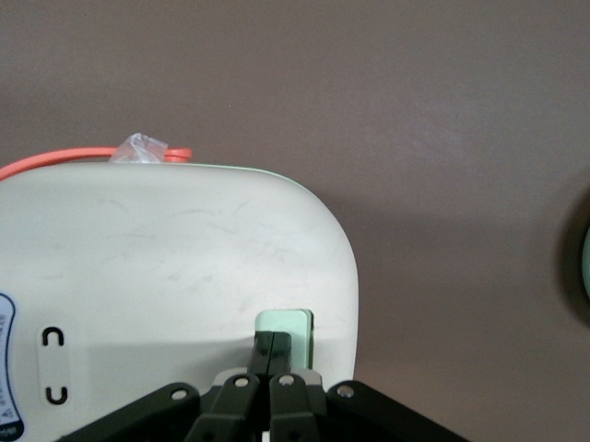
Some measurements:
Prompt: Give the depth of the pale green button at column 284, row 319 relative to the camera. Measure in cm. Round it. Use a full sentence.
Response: The z-distance from the camera to the pale green button at column 284, row 319 is 15 cm.

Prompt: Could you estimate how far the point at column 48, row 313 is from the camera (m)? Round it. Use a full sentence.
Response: In this image, the depth of the point at column 48, row 313 is roughly 0.14 m.

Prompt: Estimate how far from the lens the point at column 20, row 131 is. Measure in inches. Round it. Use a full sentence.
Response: Along the camera's viewing axis, the point at column 20, row 131 is 11 in out.

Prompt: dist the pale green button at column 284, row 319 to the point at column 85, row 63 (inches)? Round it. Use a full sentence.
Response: distance from the pale green button at column 284, row 319 to the point at column 85, row 63 is roughly 11 in

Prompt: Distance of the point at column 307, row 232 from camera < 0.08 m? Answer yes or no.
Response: no

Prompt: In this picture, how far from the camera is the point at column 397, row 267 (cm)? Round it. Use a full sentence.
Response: The camera sees the point at column 397, row 267 at a depth of 35 cm.

